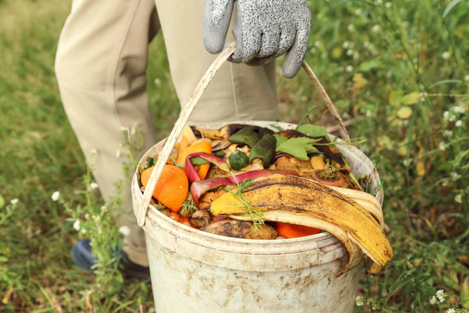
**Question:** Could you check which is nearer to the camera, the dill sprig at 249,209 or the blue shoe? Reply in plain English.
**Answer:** Of the dill sprig at 249,209 and the blue shoe, the camera is closer to the dill sprig.

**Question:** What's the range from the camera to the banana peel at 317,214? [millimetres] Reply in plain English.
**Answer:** The banana peel at 317,214 lies at roughly 682 millimetres from the camera.

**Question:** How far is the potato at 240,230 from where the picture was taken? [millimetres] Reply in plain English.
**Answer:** From where the picture was taken, the potato at 240,230 is about 698 millimetres away.

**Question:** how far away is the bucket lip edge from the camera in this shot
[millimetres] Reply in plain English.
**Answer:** The camera sees the bucket lip edge at a depth of 667 millimetres.

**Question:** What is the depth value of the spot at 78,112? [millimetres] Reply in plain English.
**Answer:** The spot at 78,112 is at a depth of 975 millimetres.

